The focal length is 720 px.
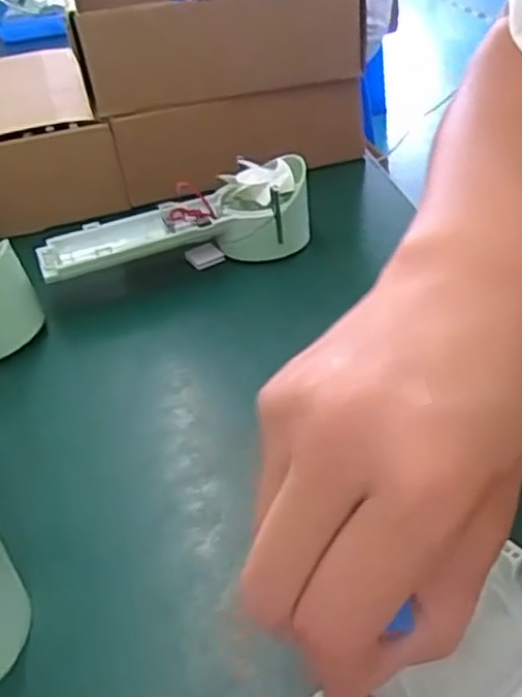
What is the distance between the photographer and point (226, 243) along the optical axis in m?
0.470

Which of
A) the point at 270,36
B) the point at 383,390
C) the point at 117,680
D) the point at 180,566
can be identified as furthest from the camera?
the point at 270,36

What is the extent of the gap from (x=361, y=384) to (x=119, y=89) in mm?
392

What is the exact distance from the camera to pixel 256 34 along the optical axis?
1.638 feet

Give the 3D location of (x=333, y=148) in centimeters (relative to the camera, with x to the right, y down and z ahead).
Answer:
(6.4, -17.4, 61.7)

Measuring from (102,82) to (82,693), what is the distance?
388 millimetres

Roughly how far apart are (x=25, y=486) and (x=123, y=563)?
6.9cm

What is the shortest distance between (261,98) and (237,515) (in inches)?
13.39

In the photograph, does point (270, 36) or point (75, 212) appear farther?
point (75, 212)

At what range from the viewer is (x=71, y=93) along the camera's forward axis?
0.551m

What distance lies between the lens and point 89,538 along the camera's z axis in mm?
307

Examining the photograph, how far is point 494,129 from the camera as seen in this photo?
311 millimetres

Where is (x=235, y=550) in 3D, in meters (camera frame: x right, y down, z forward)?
(-0.009, 0.081, 0.292)

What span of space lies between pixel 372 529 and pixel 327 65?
435mm

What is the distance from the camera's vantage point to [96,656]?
10.44 inches

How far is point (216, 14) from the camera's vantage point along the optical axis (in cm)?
48.6

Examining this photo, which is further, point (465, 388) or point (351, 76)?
point (351, 76)

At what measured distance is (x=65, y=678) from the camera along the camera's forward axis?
26.1cm

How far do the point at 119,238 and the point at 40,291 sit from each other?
0.060 m

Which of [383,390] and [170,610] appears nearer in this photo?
[383,390]

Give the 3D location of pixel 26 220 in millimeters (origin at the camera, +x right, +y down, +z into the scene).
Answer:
(-173, -96, 550)

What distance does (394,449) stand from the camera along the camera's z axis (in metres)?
0.165

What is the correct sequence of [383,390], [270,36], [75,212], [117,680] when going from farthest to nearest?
1. [75,212]
2. [270,36]
3. [117,680]
4. [383,390]
